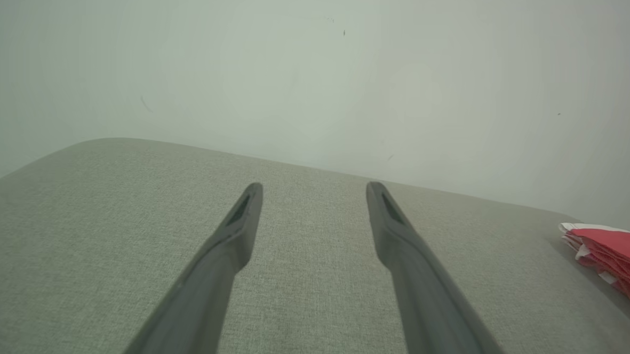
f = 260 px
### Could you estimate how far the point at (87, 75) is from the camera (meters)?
Estimated at 0.542 m.

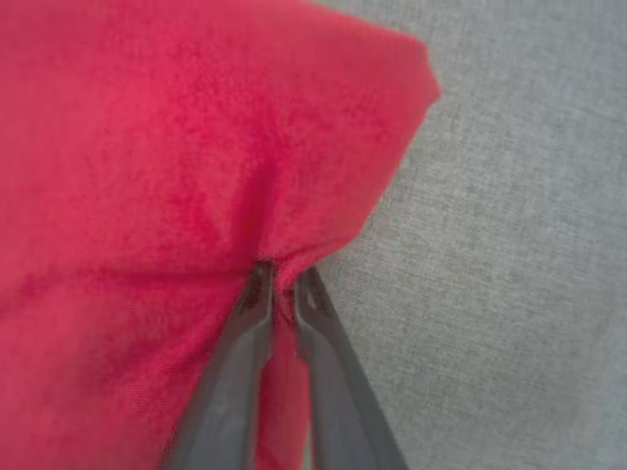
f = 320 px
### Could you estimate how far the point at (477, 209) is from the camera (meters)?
Estimated at 0.103 m.

